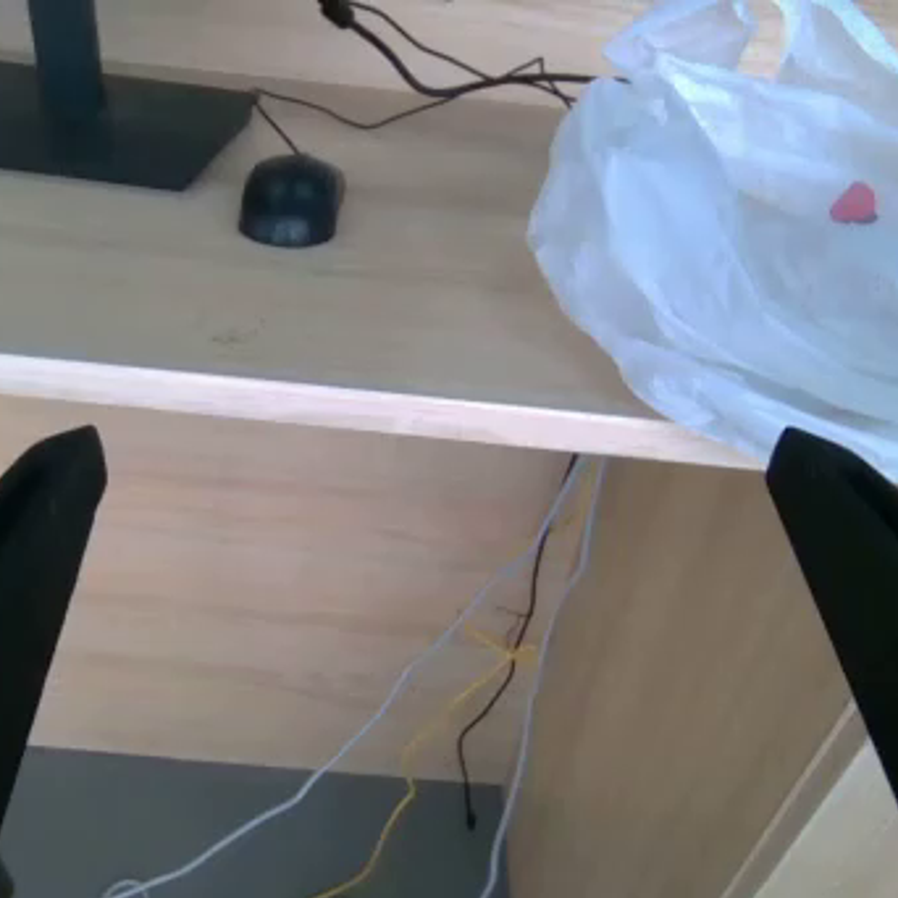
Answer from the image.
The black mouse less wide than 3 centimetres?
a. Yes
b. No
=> b
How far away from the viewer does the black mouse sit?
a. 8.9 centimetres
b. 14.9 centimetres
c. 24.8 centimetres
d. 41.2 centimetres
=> d
